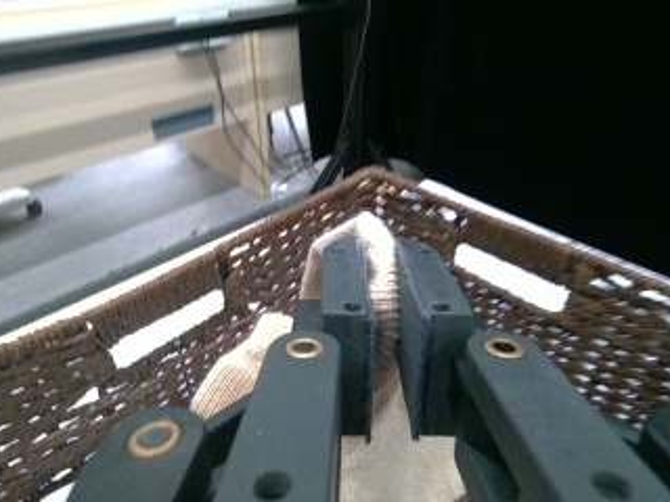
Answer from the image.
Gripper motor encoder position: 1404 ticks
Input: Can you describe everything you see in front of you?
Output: My dark gripper fingers reach into a brown woven basket with handle openings, where there is some beige fabric. Behind the basket are a grey floor, pale furniture with cables hanging near it, and a very dark area on the right.
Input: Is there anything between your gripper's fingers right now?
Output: Yes, a light beige piece of fabric is between my fingers.
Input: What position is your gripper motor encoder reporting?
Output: 1404 ticks
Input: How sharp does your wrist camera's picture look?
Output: The picture is somewhat soft and grainy, with the background looking blurry.
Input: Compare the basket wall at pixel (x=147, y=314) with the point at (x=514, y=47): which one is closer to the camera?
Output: The basket wall at pixel (x=147, y=314)
